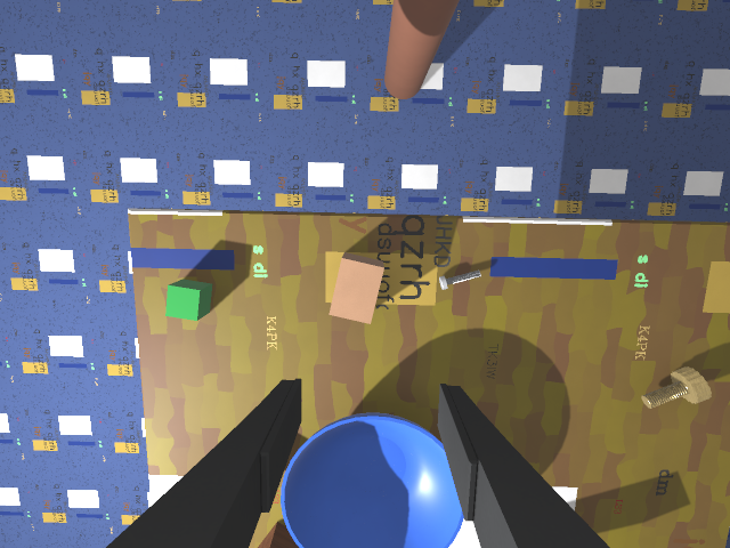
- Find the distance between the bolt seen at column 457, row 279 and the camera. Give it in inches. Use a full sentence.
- The bolt seen at column 457, row 279 is at a depth of 13.1 inches.
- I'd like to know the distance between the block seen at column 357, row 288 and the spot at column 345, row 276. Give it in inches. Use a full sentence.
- The distance from the block seen at column 357, row 288 to the spot at column 345, row 276 is 0.5 inches.
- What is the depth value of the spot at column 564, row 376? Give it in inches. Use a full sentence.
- The z-distance from the camera to the spot at column 564, row 376 is 14.0 inches.
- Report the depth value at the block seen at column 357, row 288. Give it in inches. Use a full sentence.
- The block seen at column 357, row 288 appears at a camera distance of 12.1 inches.
